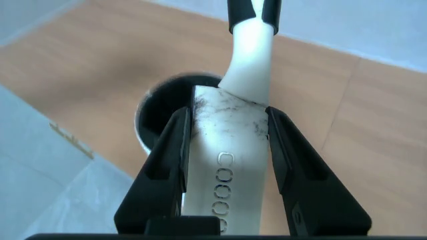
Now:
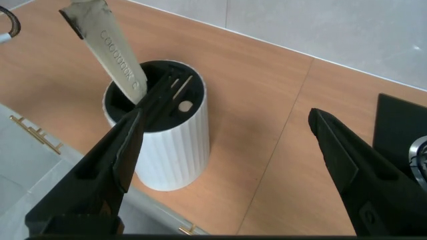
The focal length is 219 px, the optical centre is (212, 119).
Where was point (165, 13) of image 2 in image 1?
[196, 17]
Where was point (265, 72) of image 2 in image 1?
[306, 78]
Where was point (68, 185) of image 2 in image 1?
on the gripper
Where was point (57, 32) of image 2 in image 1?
[93, 41]
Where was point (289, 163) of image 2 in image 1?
hidden
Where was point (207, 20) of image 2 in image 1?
hidden
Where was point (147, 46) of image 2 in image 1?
[179, 52]
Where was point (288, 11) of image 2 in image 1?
[333, 10]
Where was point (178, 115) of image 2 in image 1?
hidden
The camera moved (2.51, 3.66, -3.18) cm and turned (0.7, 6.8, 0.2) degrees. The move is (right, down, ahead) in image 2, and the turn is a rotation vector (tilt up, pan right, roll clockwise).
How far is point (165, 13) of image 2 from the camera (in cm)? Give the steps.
Match in image 1: (196, 17)
Lens distortion: small
Without the rotation = (196, 17) rotated by (-0.7, -6.8, -0.2) degrees = (169, 19)
Disparity in y = 19 - 13 = 6 px, too small to triangulate
Depth by eye ≈ 86.6 cm
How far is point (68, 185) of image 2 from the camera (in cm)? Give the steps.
Match in image 1: it moves with the camera, so can't triangulate
Depth by eye ≈ 7.0 cm
